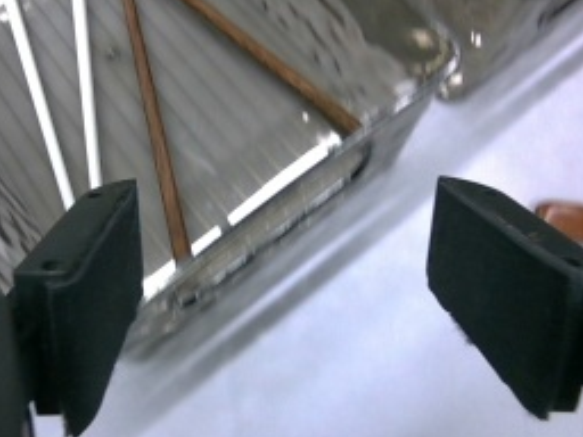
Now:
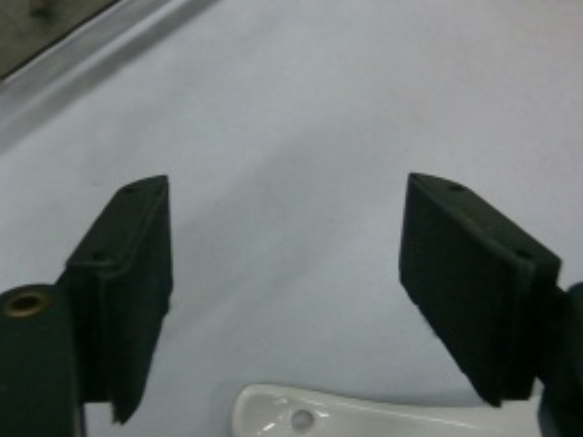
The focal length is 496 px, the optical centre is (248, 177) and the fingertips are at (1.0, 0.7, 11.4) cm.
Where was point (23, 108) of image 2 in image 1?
[174, 372]
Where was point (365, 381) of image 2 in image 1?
out of view
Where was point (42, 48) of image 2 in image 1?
[187, 318]
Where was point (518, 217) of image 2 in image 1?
out of view
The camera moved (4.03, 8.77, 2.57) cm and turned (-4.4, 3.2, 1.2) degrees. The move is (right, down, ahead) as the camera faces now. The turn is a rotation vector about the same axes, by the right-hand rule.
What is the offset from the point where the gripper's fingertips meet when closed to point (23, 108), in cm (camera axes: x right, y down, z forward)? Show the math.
In image 1: (174, 372)
Lens distortion: small
Corrected for the turn = (174, 372) rotated by (4.4, -3.2, -1.2) degrees = (151, 333)
Shift in y = 333 - 108 = 225 px
Pixels from centre = 333 - 177 = 156 px
Depth = (focal length × move down - pixels from centre × move ahead) / shift = (496 × 8.77 - 156 × 2.57) / 225 = (4349.92 - 400.92) / 225 = 3949 / 225 = 17.6 cm
Right of the camera = (x - centre x) × depth / focal length = (23 - 248) × 17.6 / 496 = -8.0 cm
Down from the camera = (y - centre y) × depth / focal length = (108 - 177) × 17.6 / 496 = -2.4 cm
From the fingertips = (right, down, depth) - fingertips = (-8.0, -2.4, 17.6) - (1.0, 0.7, 11.4) = (-9.0, -3.1, 6.2) cm
Between the fingers? no
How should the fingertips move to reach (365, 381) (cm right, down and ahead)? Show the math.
In image 1: out of view, so can't triangulate
Estimated depth ≈ 14.8 cm
Right of the camera = (x - centre x) × depth / focal length = (365 - 248) × 14.8 / 496 = 3.5 cm
Down from the camera = (y - centre y) × depth / focal length = (381 - 177) × 14.8 / 496 = 6.1 cm
From the fingertips = (right, down, depth) - fingertips = (3.5, 6.1, 14.8) - (1.0, 0.7, 11.4) = (2.5, 5.4, 3.4) cm
Between the fingers? no
